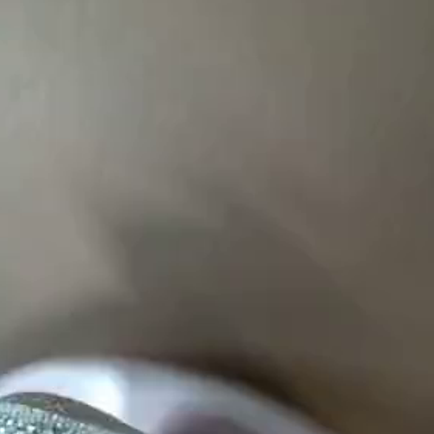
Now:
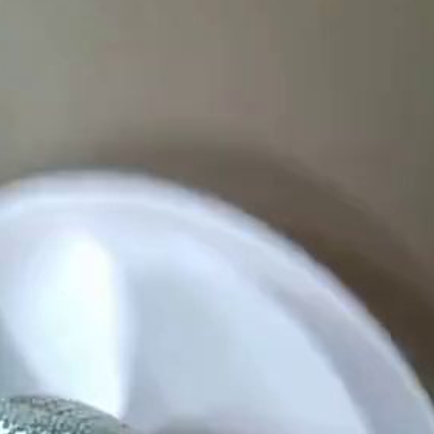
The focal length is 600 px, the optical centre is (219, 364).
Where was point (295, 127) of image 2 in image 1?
[263, 281]
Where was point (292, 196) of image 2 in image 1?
[274, 343]
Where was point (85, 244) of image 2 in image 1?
[98, 396]
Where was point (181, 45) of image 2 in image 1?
[141, 212]
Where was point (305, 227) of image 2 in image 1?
[292, 370]
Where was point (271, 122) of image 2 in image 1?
[239, 278]
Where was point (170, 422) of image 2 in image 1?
out of view
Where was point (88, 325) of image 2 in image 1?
out of view
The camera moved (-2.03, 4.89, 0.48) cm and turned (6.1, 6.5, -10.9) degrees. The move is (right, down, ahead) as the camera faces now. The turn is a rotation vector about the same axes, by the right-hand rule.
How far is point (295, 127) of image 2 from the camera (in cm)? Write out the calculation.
Match in image 1: (263, 281)
Lens distortion: small
Corrected for the turn = (263, 281) rotated by (-6.1, -6.5, 10.9) degrees = (204, 348)
Disparity in y = 348 − 127 = 221 px
Pixels from centre = 348 − 364 = -16 px
Depth = (focal length × move down − pixels from centre × move ahead) ÷ disparity = (600 × 4.89 − (-16) × 0.48) ÷ 221 = (2934 − (-7.68)) ÷ 221 = 2941.68 ÷ 221 = 13.3 cm
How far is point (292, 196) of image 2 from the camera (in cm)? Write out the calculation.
Match in image 1: (274, 343)
Lens distortion: small
Corrected for the turn = (274, 343) rotated by (-6.1, -6.5, 10.9) degrees = (203, 411)
Disparity in y = 411 − 196 = 215 px
Pixels from centre = 411 − 364 = 47 px
Depth = (focal length × move down − pixels from centre × move ahead) ÷ disparity = (600 × 4.89 − 47 × 0.48) ÷ 215 = (2934 − 22.56) ÷ 215 = 2911.44 ÷ 215 = 13.5 cm
